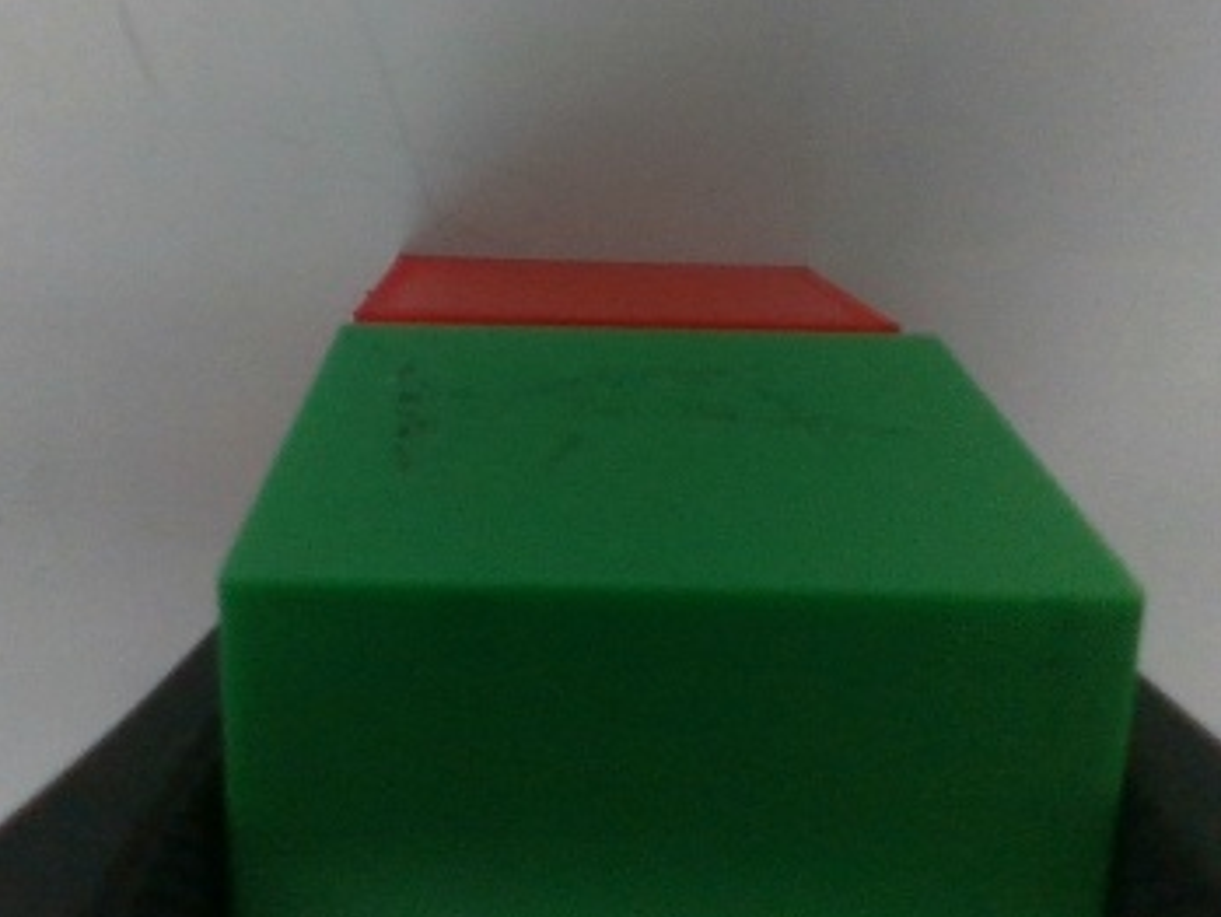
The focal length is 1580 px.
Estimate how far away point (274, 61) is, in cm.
18.2
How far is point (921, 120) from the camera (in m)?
0.186
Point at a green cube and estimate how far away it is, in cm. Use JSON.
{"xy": [683, 603], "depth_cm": 8.8}
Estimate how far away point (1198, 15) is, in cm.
18.4
